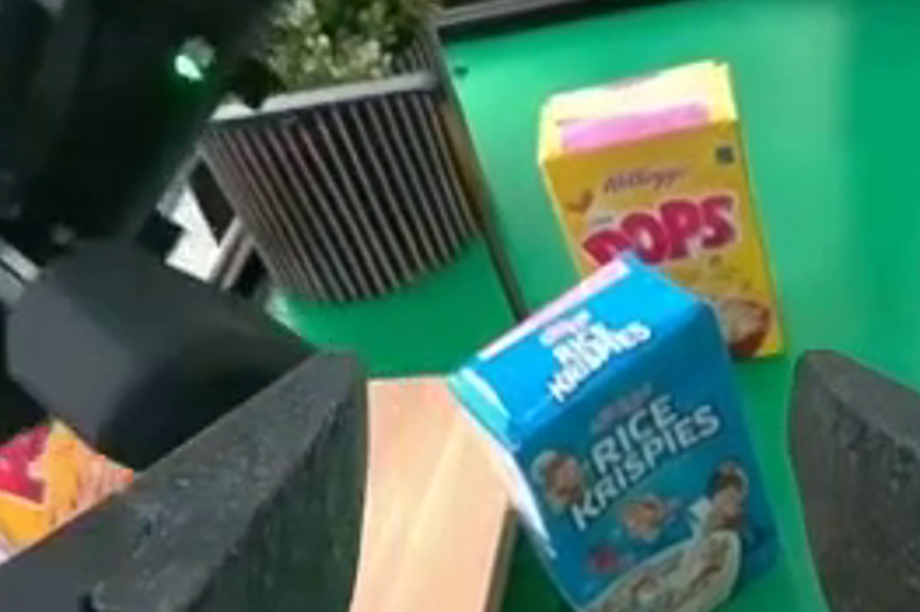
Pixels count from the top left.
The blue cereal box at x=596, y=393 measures 7.7 cm across.
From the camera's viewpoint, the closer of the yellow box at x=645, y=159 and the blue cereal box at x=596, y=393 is the blue cereal box.
